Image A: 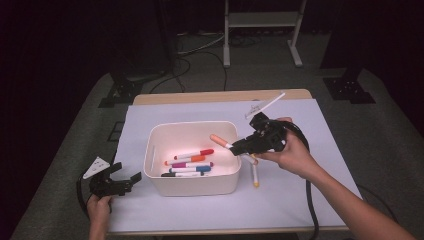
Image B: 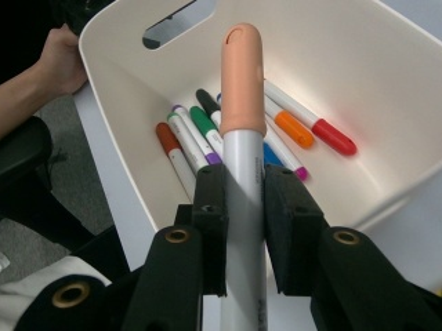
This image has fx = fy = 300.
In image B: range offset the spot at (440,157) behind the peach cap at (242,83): 9 cm
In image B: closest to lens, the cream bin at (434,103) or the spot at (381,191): the cream bin at (434,103)
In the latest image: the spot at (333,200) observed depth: 28 cm
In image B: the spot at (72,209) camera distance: 120 cm
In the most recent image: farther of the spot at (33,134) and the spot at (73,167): the spot at (73,167)
